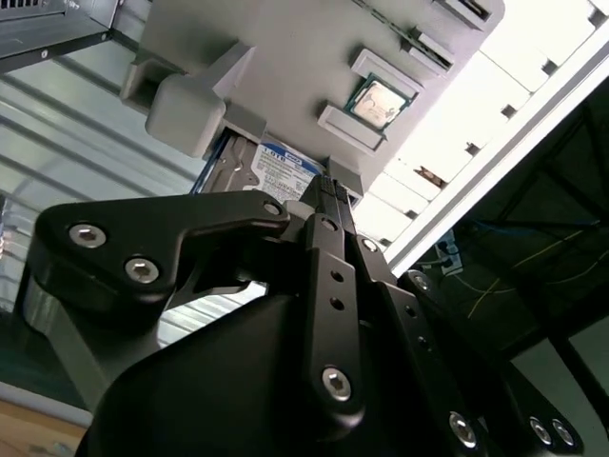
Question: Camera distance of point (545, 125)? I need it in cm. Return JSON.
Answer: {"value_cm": 31.1}

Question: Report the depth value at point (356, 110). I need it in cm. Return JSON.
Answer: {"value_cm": 29.8}

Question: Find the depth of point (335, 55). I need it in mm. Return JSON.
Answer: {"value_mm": 281}

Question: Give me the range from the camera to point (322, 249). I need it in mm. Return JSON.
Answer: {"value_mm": 106}

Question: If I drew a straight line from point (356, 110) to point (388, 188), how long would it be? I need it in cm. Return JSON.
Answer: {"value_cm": 8.5}

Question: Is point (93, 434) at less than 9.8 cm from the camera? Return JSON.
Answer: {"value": true}

